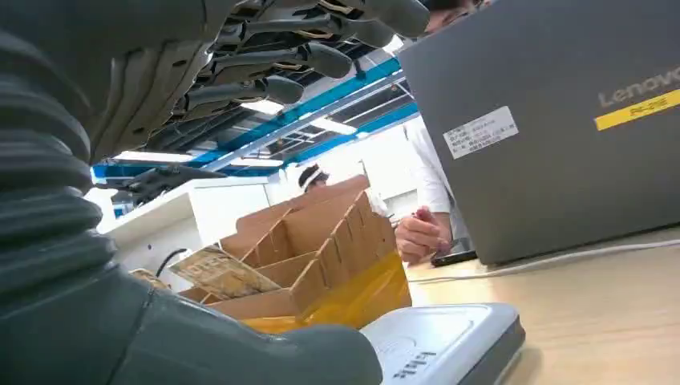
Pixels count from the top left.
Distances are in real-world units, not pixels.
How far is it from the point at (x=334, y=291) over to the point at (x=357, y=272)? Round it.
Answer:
about 3 cm
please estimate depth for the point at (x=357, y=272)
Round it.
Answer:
about 26 cm
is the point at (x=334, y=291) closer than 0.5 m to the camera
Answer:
yes
